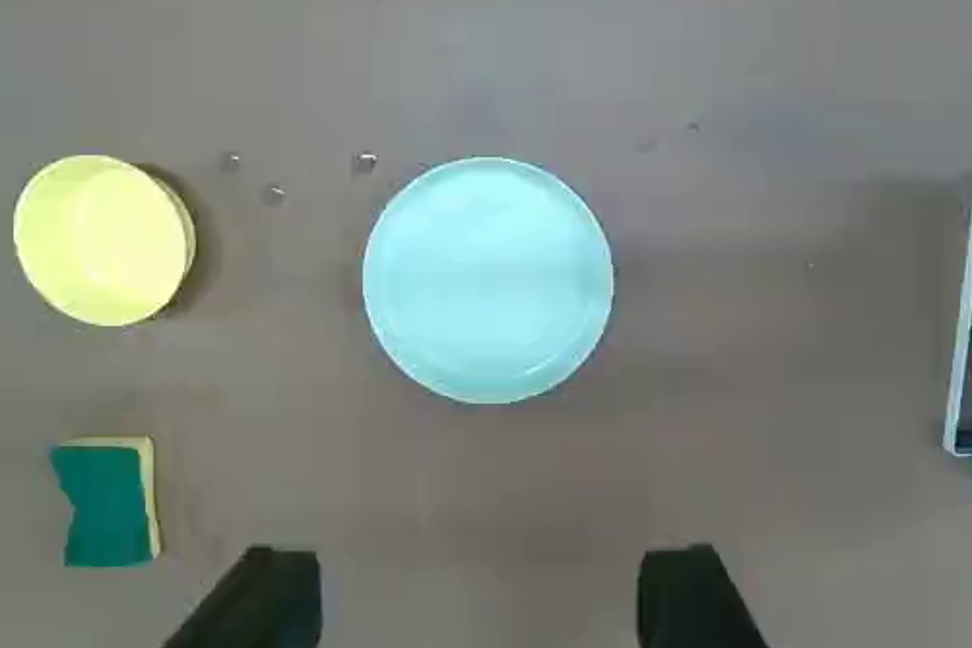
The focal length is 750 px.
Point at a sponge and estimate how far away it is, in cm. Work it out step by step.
Pixel: (105, 474)
Opposite edges: (72, 504), (153, 497)
Size in pixels = sqrt((153 - 72)^2 + (504 - 497)^2) = 81 px
Physical size: about 6.5 cm
Depth = focal length * physical size / size in pixels = 750 * 6.5 / 81 = 60.2 cm
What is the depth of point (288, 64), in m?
0.535
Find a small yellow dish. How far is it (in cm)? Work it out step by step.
Pixel: (101, 229)
Opposite edges: (64, 312), (137, 167)
Size in pixels = sqrt((137 - 64)^2 + (312 - 167)^2) = 162 px
Physical size: about 11.6 cm
Depth = focal length * physical size / size in pixels = 750 * 11.6 / 162 = 53.7 cm
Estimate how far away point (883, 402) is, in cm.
59.6
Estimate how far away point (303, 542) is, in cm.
62.1
